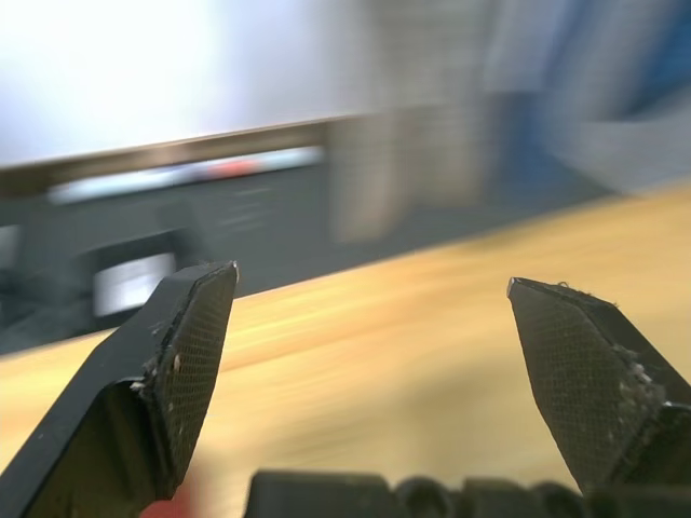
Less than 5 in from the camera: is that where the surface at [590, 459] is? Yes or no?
yes
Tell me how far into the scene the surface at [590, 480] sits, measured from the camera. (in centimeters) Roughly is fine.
Roughly 7 cm from the viewpoint.
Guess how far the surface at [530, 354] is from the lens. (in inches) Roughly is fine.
4 in, roughly.
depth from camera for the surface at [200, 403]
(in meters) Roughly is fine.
Around 0.08 m.
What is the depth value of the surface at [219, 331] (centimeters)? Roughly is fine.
9 cm from the camera.
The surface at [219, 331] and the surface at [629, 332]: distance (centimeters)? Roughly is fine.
I get 8 cm.
